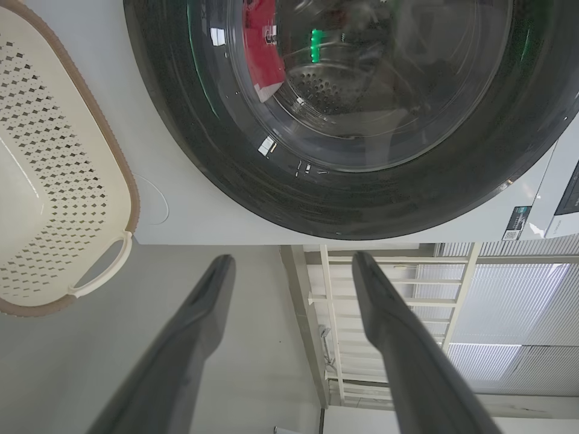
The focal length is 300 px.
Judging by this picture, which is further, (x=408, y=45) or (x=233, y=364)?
(x=233, y=364)

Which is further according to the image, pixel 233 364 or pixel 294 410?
pixel 294 410

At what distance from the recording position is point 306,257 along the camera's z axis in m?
2.003

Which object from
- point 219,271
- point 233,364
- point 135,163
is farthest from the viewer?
point 233,364

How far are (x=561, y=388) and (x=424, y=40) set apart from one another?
3736 mm

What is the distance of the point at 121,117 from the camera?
44.1cm

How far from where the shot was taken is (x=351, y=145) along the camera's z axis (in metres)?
0.423

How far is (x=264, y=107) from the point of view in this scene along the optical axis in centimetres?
40.8

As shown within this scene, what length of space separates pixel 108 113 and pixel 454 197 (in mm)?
495

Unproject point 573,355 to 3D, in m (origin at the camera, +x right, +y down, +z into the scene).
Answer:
(2.328, 1.137, 2.164)

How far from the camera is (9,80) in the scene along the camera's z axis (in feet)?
1.193

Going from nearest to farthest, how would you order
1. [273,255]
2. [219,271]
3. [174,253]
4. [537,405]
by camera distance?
[219,271], [174,253], [273,255], [537,405]

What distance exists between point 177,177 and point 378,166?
316mm

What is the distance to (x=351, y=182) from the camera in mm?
411

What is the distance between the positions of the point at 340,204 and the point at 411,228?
0.336 ft

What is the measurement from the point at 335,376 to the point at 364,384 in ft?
1.032

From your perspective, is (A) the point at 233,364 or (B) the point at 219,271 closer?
(B) the point at 219,271

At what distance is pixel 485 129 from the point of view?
335 millimetres

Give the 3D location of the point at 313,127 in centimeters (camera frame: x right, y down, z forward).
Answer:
(3.7, -13.0, 43.7)

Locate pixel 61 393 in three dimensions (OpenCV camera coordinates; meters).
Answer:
(-0.357, 0.277, 0.448)

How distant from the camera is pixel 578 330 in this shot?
197.8 cm

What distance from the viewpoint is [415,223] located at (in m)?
0.395

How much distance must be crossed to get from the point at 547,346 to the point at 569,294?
0.658 m
